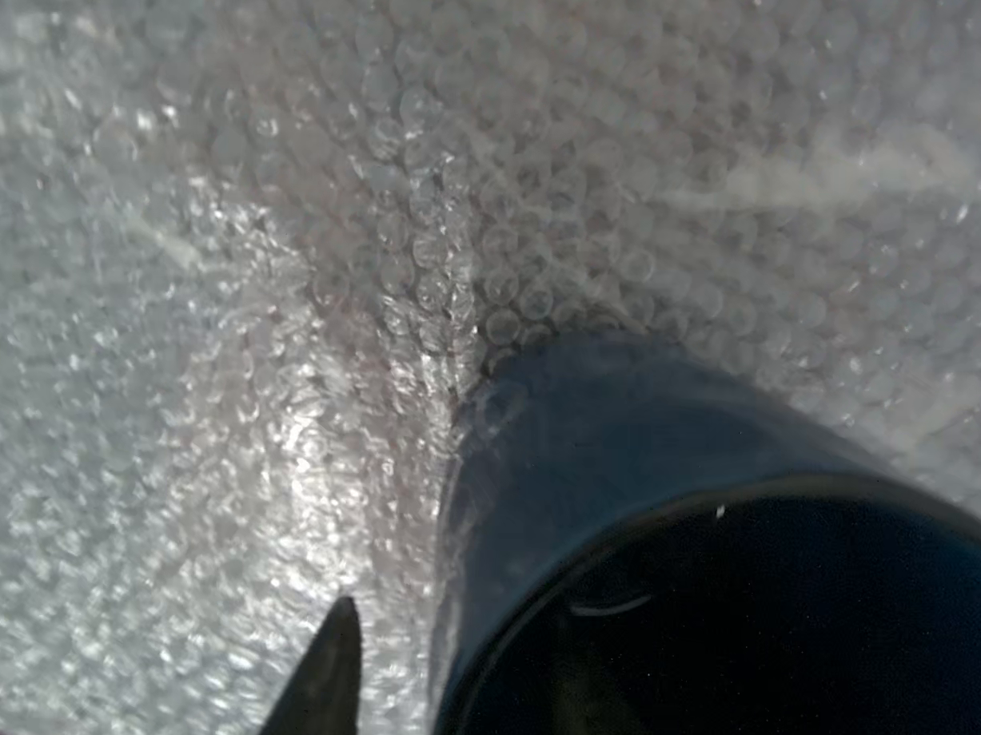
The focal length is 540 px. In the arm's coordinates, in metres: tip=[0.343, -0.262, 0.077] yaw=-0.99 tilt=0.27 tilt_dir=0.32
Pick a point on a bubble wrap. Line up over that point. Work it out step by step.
Bubble wrap: at (301, 117)
Where the gripper would land: (446, 617)
Gap right in the picture ≈ -0.030 m
Gap up in the picture ≈ 0.087 m
Picture right, in the arm's axes = (cos(yaw), sin(yaw)) = (cos(-0.99), sin(-0.99)) = (0.549, -0.836)
Picture up, in the arm's axes = (-sin(yaw), cos(yaw)) = (0.836, 0.549)
Move = gap right * picture right + gap up * picture up = -0.030 * (0.549, -0.836) + 0.087 * (0.836, 0.549) = (0.056, 0.073) m
Target = tip + move = (0.343, -0.262) + (0.056, 0.073) = (0.399, -0.189) m
Length of the move = sqrt(0.056^2 + 0.073^2) = 0.092 m
Lined up already (within 0.02 m)? 0.092 >= 0.02, so no
